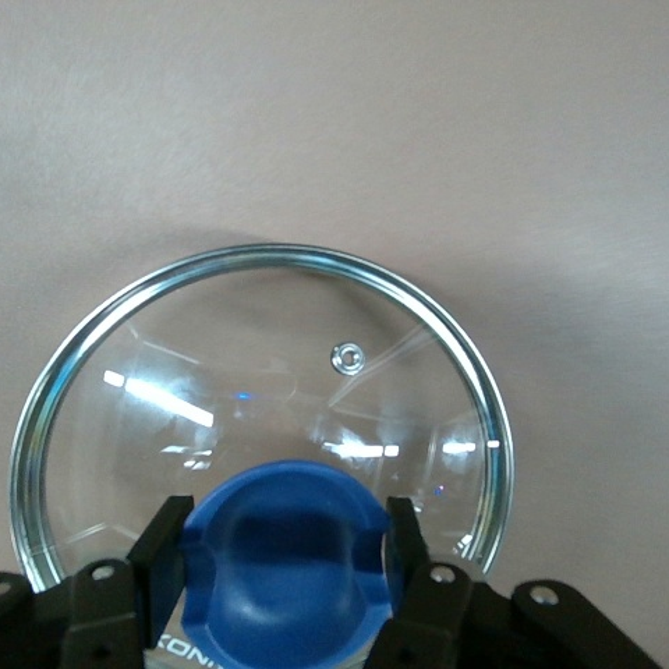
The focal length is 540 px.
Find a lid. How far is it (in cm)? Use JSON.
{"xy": [241, 358], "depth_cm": 21.6}
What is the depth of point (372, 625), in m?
0.14
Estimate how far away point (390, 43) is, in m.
0.21
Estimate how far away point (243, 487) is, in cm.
14.0
